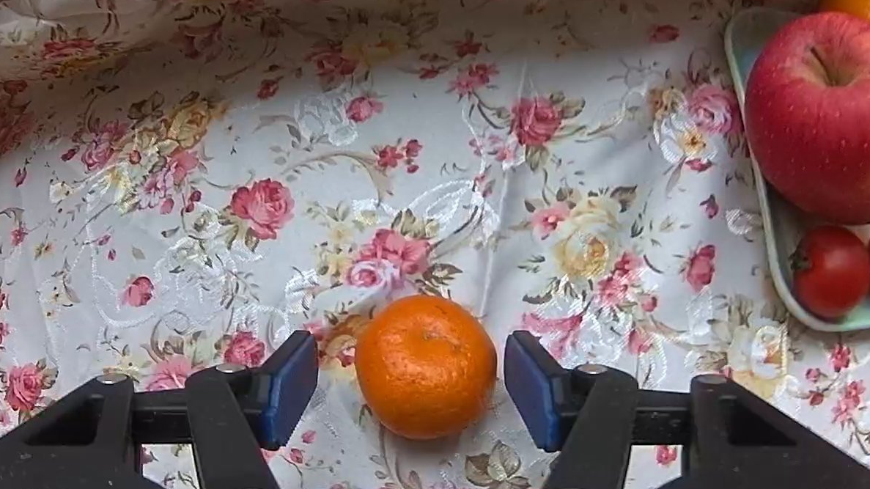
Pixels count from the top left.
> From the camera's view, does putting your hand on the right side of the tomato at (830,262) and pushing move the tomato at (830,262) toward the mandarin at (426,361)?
Yes.
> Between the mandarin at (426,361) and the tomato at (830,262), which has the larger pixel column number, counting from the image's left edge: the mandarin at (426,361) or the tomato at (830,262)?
The tomato.
